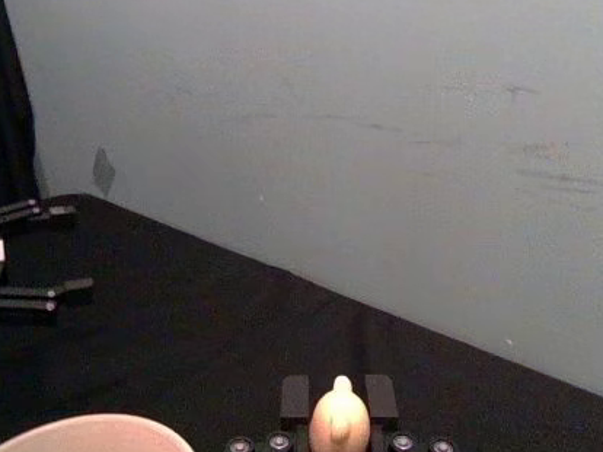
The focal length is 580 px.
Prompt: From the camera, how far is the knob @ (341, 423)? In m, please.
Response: 0.142

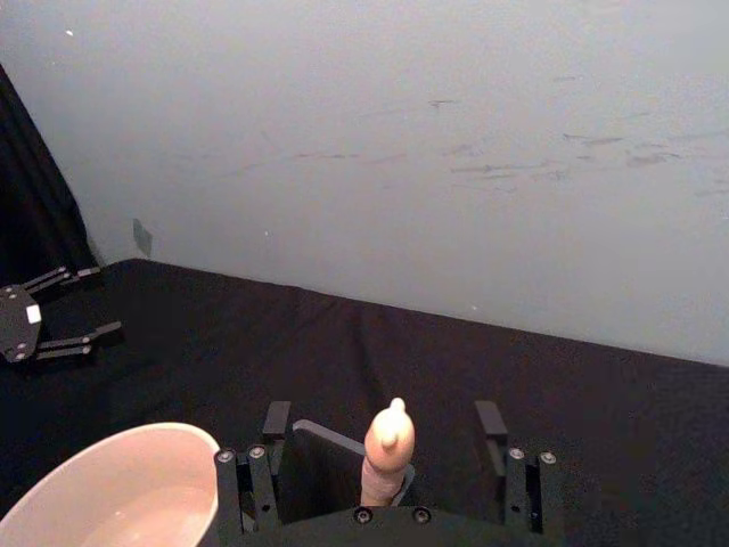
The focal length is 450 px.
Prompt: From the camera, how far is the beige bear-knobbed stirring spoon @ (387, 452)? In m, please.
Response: 0.151

